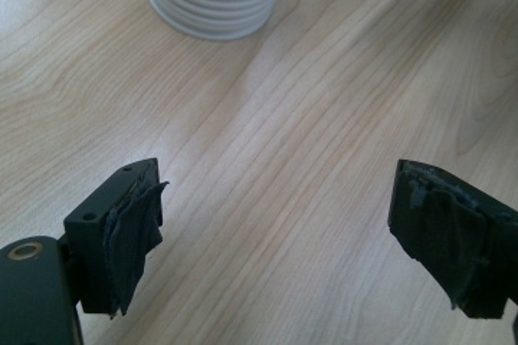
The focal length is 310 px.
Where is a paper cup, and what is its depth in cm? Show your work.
Location: (212, 19)
Edges: (166, 20), (265, 20)
Size in pixels = 265 − 166 = 99 px
Physical size ≈ 5.2 cm
Distance = focal length × physical size / size in pixels = 310 × 5.2 / 99 = 16.3 cm
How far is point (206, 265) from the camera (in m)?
0.13
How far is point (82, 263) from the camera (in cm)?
6.5
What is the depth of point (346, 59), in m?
0.18
